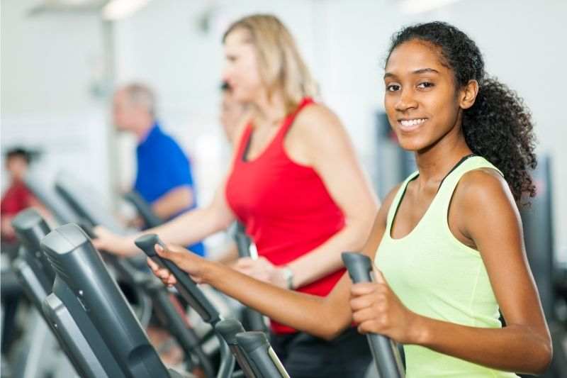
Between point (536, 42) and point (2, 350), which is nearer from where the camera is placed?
point (2, 350)

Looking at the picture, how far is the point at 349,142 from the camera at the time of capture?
2.31 metres

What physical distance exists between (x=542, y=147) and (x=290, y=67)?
5.34 meters

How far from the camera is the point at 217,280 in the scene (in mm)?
1643

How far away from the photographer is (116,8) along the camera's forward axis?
29.7 ft

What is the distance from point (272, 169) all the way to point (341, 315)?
2.30ft

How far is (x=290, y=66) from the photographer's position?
2500 mm

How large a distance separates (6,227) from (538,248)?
117 inches

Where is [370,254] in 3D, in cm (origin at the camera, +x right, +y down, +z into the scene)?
(16, 12, 173)

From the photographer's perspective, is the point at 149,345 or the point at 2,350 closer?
the point at 149,345

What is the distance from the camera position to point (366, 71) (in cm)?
993

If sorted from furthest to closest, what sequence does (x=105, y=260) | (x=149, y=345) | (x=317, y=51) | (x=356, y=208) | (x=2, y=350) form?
(x=317, y=51) → (x=2, y=350) → (x=105, y=260) → (x=356, y=208) → (x=149, y=345)

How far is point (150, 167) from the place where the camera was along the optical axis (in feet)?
15.2

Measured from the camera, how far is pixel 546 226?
4254 mm

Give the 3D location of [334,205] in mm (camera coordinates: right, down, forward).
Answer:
(124, 40, 2365)

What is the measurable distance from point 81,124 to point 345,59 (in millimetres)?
2950

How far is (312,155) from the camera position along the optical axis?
2.30 metres

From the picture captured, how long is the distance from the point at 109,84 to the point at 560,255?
473 centimetres

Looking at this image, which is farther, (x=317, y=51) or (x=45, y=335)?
(x=317, y=51)

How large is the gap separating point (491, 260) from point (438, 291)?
5.2 inches

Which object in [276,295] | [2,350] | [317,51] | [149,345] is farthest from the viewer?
[317,51]

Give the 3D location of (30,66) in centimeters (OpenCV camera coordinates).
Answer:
(-236, -114, 899)

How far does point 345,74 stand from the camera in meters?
9.94
